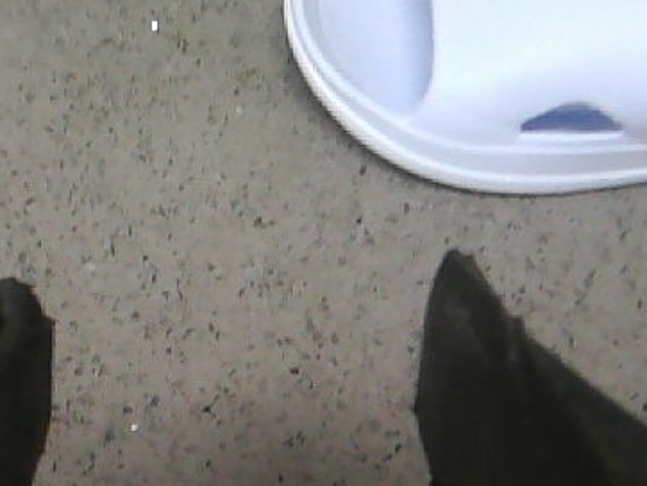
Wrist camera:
Determine the distance from the spot at pixel [474, 45] to the spot at pixel [363, 392].
[A] 11.3 cm
[B] 5.8 cm
A

Find the distance between the spot at pixel [474, 45] and the camera.
[A] 27.9 cm
[B] 18.1 cm
A

Give me the range from the camera to the spot at pixel [186, 34].
[A] 48.5 cm
[B] 32.6 cm
[C] 14.7 cm
[D] 21.9 cm
B

Could you estimate how far the spot at pixel [363, 392] is from the camera?
[A] 12.5 cm
[B] 26.9 cm
[C] 5.8 cm
B

How far would I have to move to get from the spot at pixel [161, 175] to the spot at pixel [265, 233] in a straight line?
[A] 4.2 cm
[B] 8.6 cm
A

Is the spot at pixel [517, 413] set back farther from the camera than the spot at pixel [265, 233]?
[A] No
[B] Yes
A

Less than 13 cm between the lens and the spot at pixel [258, 381]?
[A] Yes
[B] No
B

How far back from the lens is the spot at pixel [161, 175]?
[A] 29.8 cm
[B] 15.7 cm
[C] 4.4 cm
[D] 8.3 cm
A

